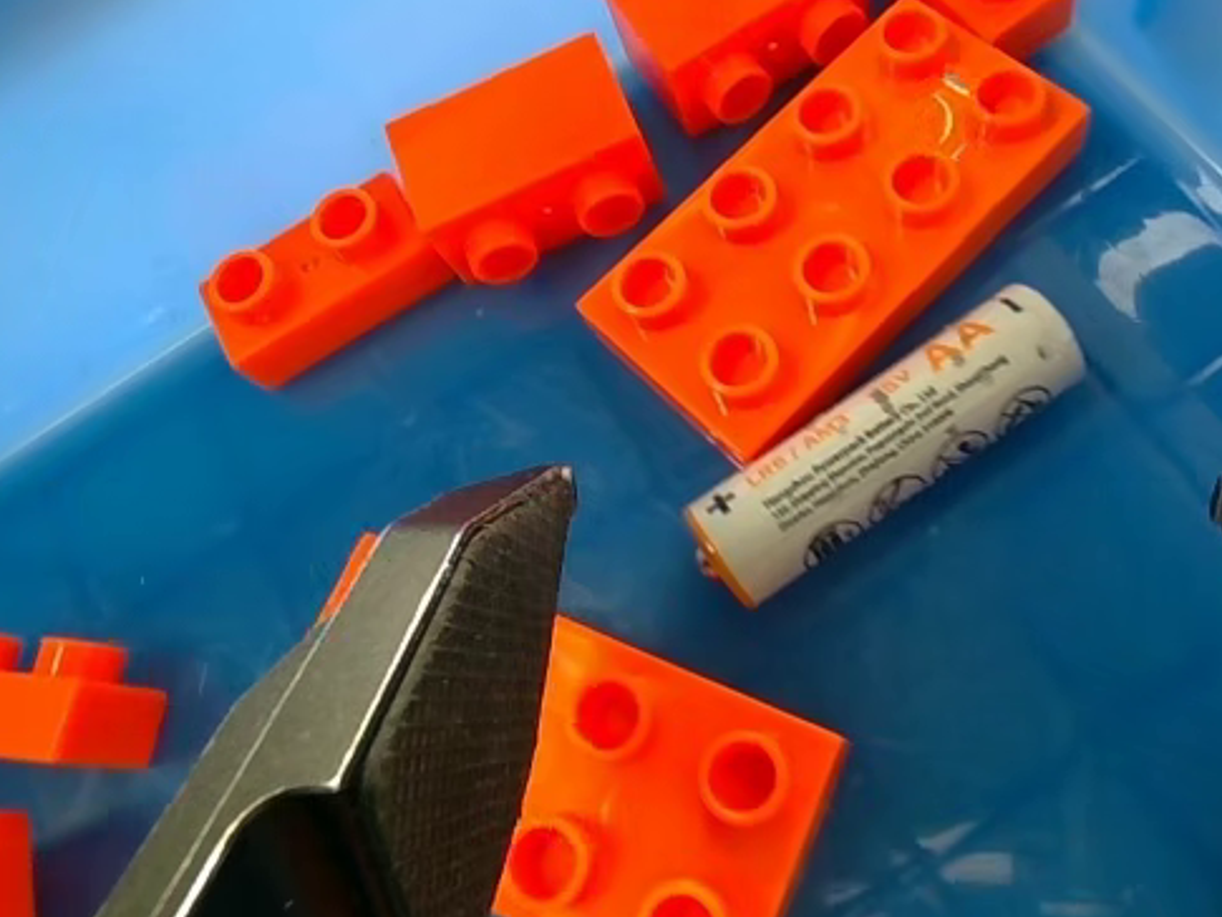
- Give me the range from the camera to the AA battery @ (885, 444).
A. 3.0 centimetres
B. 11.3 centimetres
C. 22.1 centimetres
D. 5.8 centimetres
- B
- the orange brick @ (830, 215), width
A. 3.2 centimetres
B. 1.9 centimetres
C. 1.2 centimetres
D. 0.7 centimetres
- A
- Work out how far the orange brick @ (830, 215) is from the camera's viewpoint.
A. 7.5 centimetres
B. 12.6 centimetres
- B
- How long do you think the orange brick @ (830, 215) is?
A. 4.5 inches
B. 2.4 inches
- B
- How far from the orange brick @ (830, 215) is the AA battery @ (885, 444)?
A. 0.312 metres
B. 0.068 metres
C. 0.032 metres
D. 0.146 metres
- C
